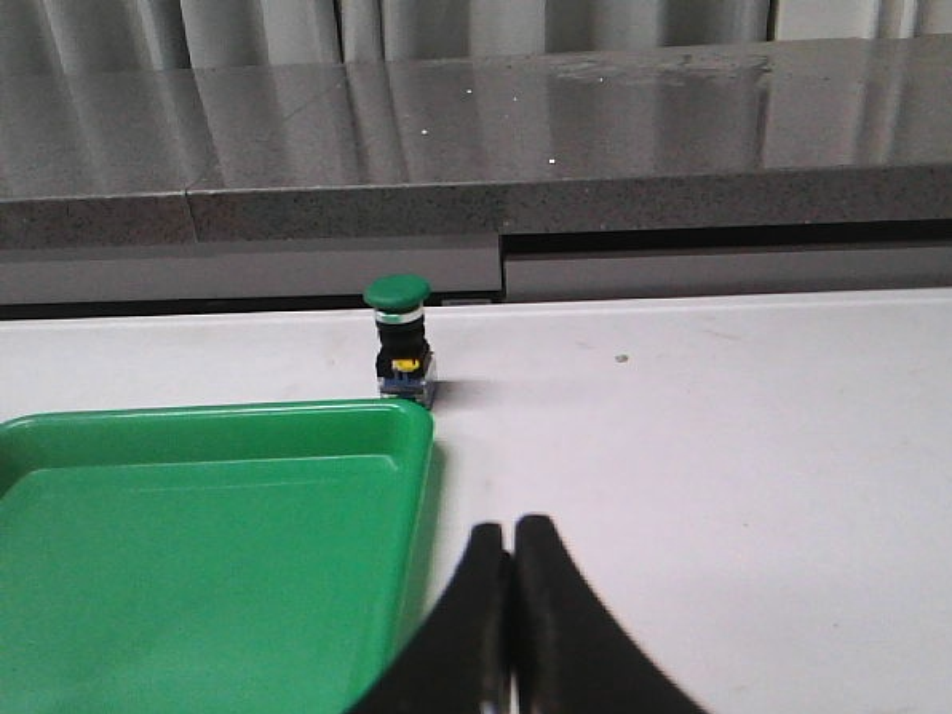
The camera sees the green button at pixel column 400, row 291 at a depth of 450 mm.
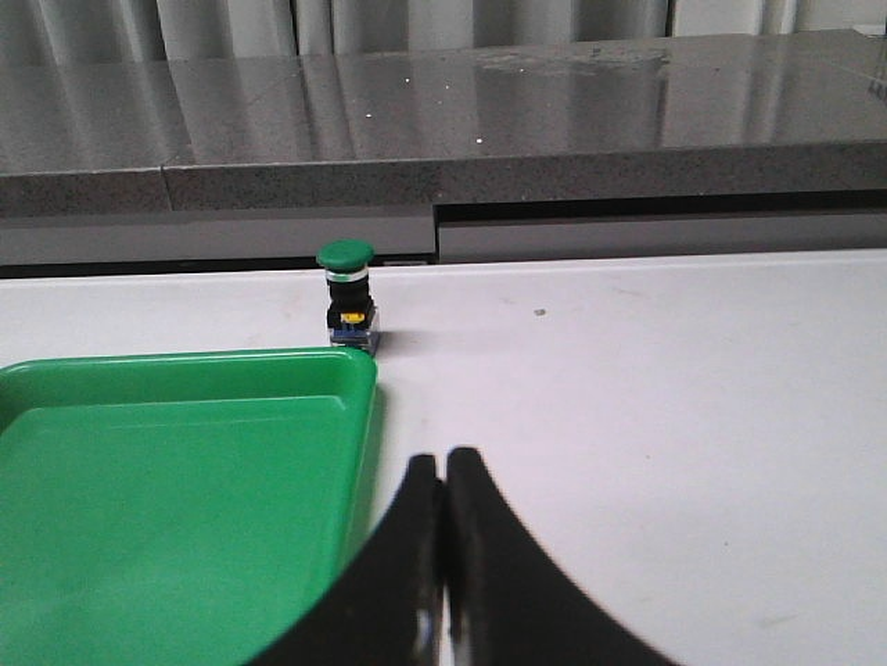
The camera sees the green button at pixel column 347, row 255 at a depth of 448 mm.
